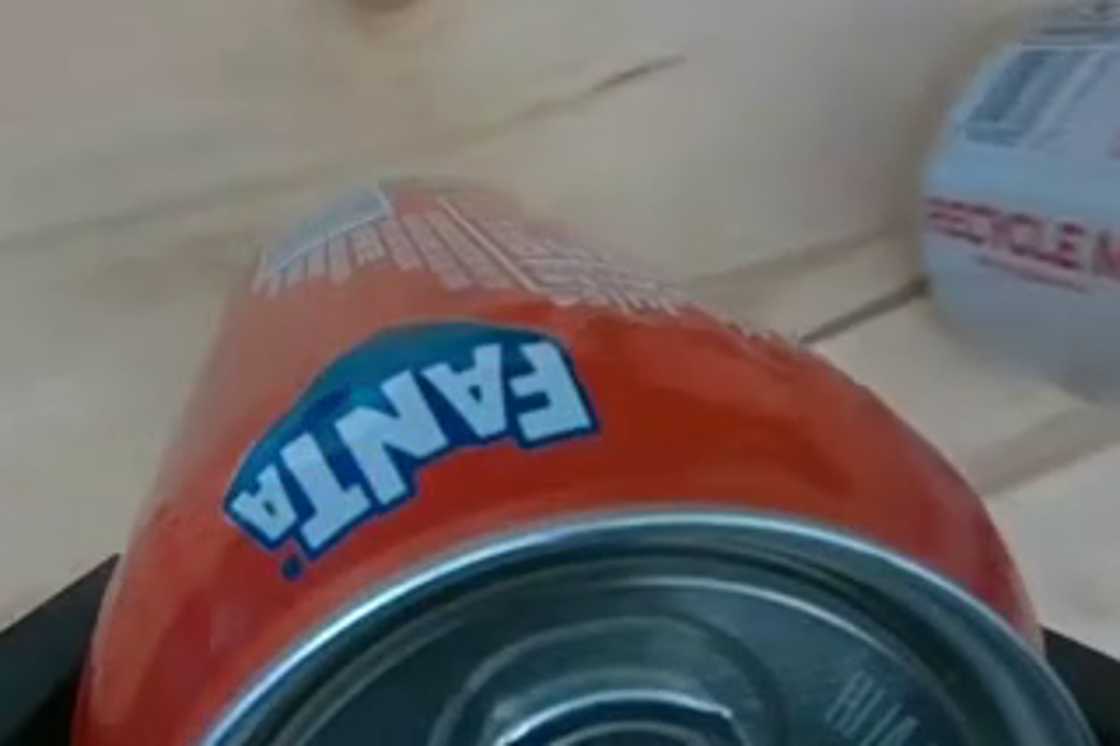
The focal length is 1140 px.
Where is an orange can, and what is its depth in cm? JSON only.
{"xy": [582, 733], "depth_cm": 6.0}
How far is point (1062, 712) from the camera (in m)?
0.066
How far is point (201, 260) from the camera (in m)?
0.189
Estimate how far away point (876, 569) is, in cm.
6.1
